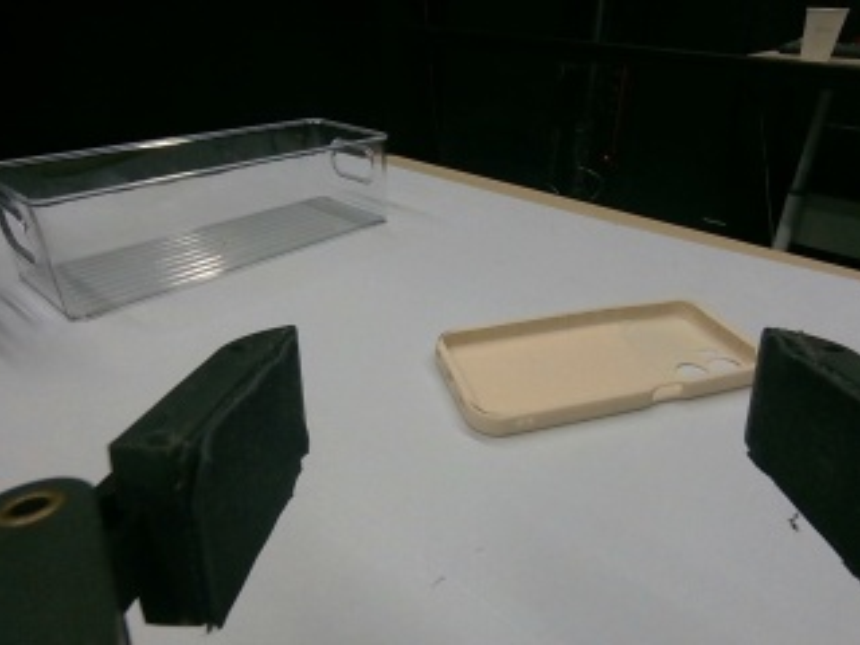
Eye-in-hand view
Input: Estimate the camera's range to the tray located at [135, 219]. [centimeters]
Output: 34.8 cm
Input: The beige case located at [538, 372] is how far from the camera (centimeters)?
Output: 31.0 cm
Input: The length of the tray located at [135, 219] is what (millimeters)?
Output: 257 mm
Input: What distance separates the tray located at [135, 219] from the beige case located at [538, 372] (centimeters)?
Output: 25.6 cm
